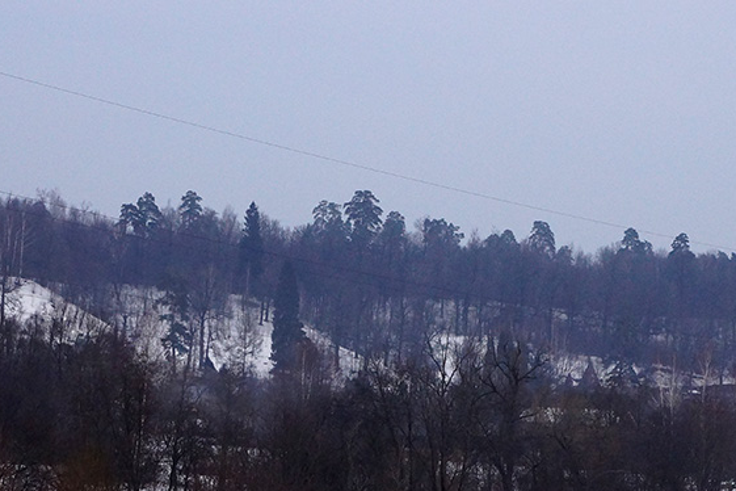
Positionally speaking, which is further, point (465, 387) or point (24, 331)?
point (24, 331)

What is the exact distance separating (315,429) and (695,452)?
23.1 m

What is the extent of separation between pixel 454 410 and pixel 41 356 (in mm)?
22269

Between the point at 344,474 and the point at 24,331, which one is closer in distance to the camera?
the point at 344,474

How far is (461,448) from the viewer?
44.1 m

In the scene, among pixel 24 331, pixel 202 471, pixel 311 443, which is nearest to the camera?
pixel 202 471

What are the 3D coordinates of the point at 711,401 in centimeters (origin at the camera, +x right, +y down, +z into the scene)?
(2029, 919, 6584)

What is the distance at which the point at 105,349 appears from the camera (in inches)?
1871

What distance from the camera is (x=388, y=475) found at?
42.1m

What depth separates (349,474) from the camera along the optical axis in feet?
138

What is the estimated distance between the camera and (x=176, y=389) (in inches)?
2047

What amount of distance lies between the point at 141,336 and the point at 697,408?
100 ft

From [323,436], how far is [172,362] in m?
16.5

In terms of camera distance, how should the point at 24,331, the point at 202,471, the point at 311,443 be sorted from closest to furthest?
the point at 202,471, the point at 311,443, the point at 24,331

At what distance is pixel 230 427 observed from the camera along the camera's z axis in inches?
1638

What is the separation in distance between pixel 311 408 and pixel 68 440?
1010 cm

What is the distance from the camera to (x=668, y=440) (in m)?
55.0

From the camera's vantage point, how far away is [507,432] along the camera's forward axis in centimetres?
4657

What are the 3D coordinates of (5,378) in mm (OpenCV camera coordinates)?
(-16476, 6070, 50625)

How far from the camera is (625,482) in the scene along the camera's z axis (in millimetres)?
50036

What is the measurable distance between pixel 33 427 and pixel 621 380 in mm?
41273

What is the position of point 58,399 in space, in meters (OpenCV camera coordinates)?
(-13.81, 6.89, 49.62)
